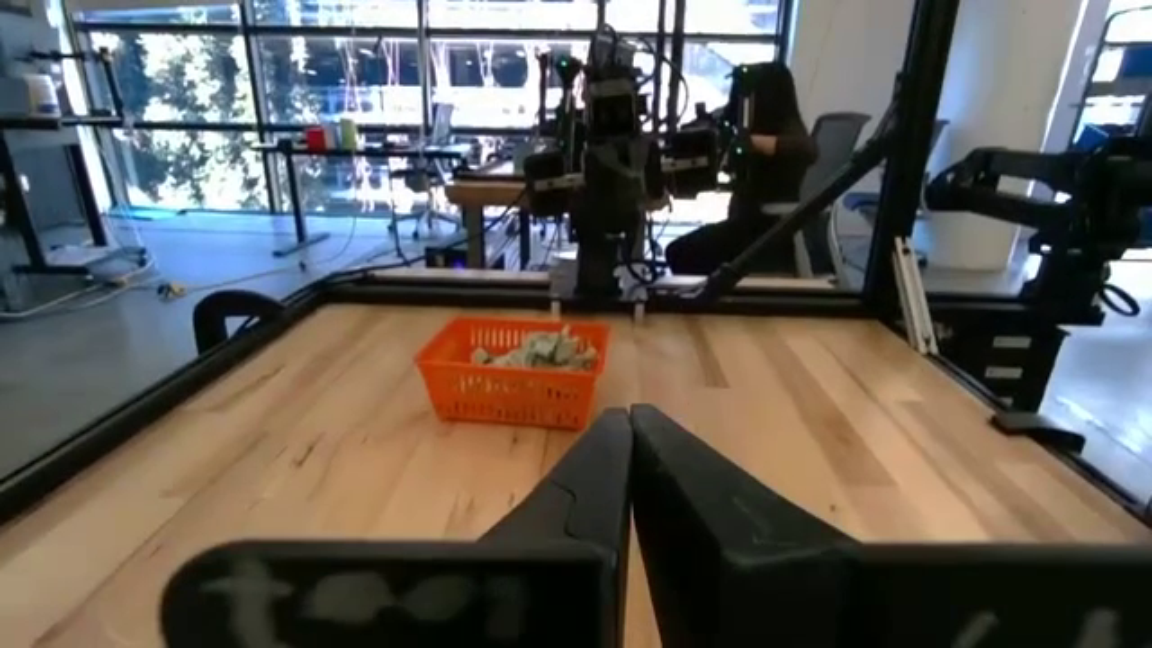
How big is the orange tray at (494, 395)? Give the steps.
Actual size ≈ 14.2 cm
Edges: (419, 368), (597, 376)
Size in pixels = √((597 - 419)² + (376 - 368)²) = 178 px
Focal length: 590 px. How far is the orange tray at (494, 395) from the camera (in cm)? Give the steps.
Depth = focal length · actual size / size in pixels = 590 · 14.2 / 178 = 47.1 cm
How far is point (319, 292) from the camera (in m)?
0.761
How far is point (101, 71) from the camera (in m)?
3.808
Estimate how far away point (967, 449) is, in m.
0.459
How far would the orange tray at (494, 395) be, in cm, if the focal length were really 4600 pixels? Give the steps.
Depth = focal length · actual size / size in pixels = 4600 · 14.2 / 178 = 367.0 cm
